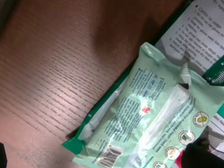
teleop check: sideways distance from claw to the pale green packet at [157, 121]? Roughly 5.6 cm right.
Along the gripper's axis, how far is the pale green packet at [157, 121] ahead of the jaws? 6.4 cm in the pointing direction.
